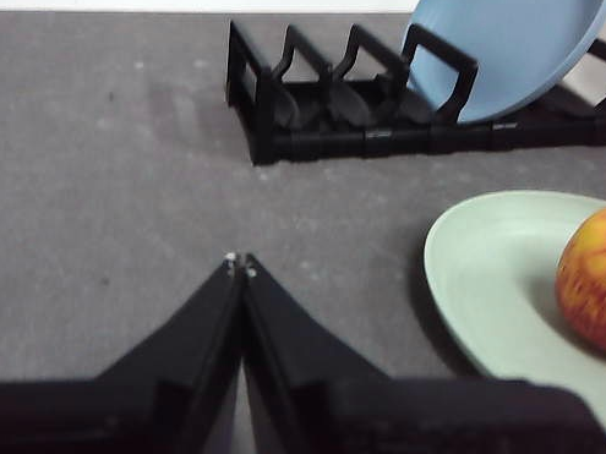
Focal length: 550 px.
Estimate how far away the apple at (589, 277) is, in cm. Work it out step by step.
Physical span ≈ 6.0 cm
Edge pixels: (589, 218), (589, 342)
Apparent span = 342 - 218 = 124 px
Depth = focal length * physical span / apparent span = 550 * 6.0 / 124 = 26.6 cm
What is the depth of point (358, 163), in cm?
43.9
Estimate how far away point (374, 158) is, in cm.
44.9
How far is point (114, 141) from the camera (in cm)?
44.2
